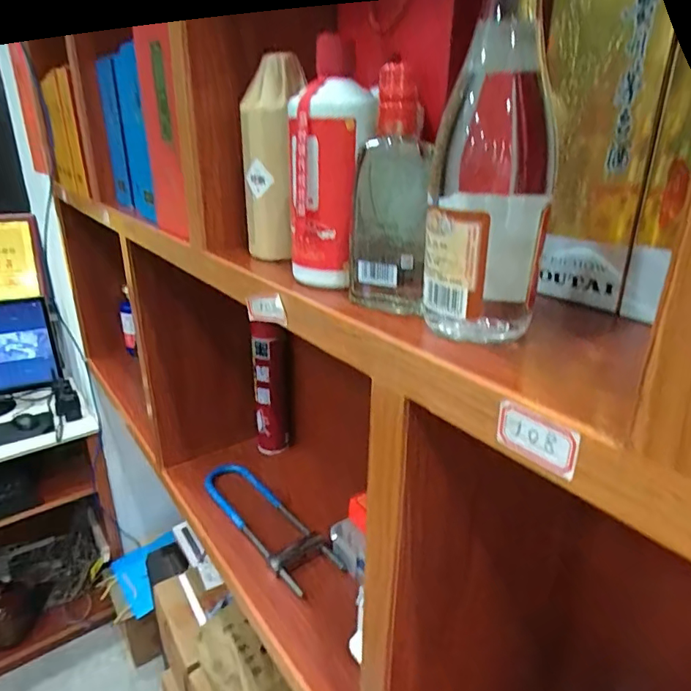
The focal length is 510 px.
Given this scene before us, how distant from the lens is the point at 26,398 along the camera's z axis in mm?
1674

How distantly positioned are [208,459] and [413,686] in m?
0.64

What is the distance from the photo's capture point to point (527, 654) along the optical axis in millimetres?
572

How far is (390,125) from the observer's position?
0.33 meters

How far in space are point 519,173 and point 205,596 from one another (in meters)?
1.08

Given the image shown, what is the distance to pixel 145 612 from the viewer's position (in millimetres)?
1587

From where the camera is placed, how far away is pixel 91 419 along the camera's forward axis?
163.7cm

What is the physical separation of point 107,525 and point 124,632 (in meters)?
0.41

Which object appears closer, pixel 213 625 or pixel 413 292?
pixel 413 292

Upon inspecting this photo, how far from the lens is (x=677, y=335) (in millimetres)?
186

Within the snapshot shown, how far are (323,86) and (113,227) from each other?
60.8 centimetres

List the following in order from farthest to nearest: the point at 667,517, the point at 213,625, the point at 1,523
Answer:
the point at 1,523 → the point at 213,625 → the point at 667,517

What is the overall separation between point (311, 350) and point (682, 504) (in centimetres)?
78.7

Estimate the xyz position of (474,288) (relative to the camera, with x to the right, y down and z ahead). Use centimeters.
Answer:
(7.7, -3.4, 30.1)

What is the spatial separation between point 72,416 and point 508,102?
5.592 ft

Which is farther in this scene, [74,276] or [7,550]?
[7,550]

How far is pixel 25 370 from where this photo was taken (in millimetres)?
1641

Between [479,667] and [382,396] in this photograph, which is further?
[479,667]

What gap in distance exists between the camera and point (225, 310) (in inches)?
35.17

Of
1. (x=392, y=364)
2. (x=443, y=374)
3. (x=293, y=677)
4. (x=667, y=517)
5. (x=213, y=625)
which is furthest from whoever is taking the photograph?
(x=213, y=625)

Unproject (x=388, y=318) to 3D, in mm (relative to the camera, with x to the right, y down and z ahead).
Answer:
(31, -19, 369)

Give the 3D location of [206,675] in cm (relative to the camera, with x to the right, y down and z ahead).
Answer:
(-25.0, 59.2, 91.2)

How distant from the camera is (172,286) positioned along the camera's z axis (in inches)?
33.09
